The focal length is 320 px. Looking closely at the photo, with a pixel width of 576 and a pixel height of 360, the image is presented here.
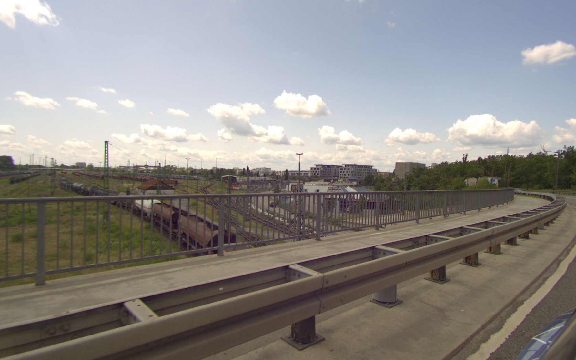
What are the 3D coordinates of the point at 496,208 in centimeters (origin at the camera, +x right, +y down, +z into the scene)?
(1094, 143, 1691)

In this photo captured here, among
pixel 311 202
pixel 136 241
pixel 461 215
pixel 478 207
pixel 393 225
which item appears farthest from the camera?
pixel 136 241

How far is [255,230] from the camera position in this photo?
187ft

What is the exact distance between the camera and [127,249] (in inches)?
1527

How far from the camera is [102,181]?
51.1 meters

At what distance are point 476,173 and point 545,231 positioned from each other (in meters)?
77.0

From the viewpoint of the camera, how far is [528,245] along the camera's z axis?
23.3 feet

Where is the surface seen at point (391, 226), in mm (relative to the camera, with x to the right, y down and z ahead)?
(2975, 1280, 9170)

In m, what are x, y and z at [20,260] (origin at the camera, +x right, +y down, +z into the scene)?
(-28.48, 8.25, 33.89)

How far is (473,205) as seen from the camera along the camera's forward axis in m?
14.0

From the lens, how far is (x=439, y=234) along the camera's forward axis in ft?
26.6

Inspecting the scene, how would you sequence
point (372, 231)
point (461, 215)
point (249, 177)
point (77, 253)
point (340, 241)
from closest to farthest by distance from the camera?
point (372, 231) → point (461, 215) → point (77, 253) → point (340, 241) → point (249, 177)

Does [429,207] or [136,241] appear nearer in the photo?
[429,207]

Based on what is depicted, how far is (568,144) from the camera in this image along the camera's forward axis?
54490 millimetres

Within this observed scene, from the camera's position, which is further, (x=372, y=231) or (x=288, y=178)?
(x=288, y=178)

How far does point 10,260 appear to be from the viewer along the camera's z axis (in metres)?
33.8

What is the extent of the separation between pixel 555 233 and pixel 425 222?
338 cm

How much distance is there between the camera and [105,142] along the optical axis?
5118cm

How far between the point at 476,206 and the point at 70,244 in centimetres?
4683

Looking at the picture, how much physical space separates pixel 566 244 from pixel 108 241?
46.4 metres

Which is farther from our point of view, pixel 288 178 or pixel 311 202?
pixel 288 178

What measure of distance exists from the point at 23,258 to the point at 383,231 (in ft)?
136

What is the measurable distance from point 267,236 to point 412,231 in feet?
147
